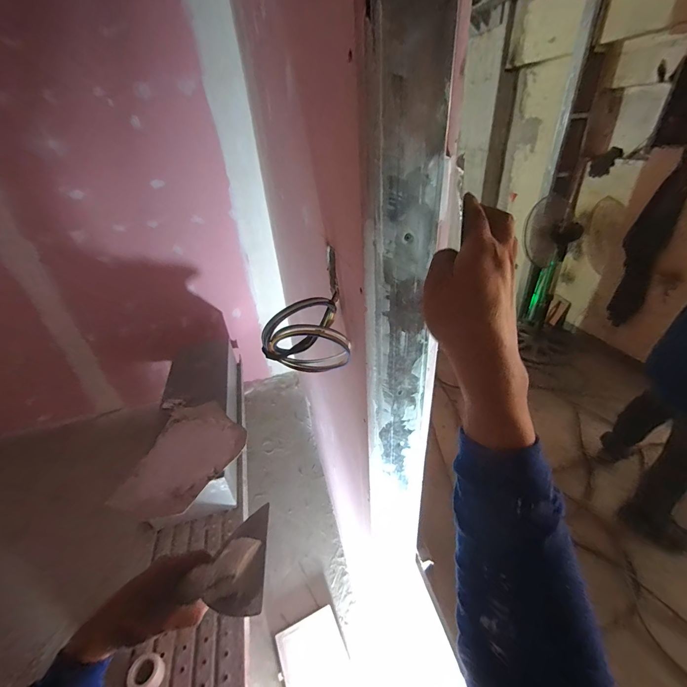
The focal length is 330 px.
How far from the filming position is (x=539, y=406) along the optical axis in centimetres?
244.2

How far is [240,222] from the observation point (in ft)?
6.58

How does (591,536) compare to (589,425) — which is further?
(589,425)

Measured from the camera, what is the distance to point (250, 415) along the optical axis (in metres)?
2.23

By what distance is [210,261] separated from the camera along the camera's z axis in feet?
7.03

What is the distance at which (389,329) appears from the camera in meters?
0.39

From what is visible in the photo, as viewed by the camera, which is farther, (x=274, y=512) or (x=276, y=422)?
(x=276, y=422)

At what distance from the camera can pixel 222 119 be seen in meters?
1.71

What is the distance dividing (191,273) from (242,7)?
54.91 inches

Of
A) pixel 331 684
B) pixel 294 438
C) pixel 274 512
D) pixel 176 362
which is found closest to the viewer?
pixel 331 684

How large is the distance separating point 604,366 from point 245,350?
234.5cm

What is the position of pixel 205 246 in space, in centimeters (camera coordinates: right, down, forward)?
(-88.8, -62.7, 209.8)

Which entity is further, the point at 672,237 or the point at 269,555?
the point at 672,237

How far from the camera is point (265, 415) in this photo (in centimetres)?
224.7

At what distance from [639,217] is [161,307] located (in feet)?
10.41

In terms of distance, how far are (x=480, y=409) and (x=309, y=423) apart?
194.5cm

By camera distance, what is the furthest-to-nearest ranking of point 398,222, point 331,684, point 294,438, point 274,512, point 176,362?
point 294,438 → point 176,362 → point 274,512 → point 331,684 → point 398,222

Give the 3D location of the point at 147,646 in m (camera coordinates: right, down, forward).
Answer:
(-0.561, 0.866, 0.933)

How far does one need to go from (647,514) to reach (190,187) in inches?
112.99

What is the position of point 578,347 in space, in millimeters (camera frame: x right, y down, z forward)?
(1620, 29, 2251)

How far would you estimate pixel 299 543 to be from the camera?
153.0 cm

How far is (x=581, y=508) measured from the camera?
1.57 metres

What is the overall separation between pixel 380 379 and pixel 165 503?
3.554 ft
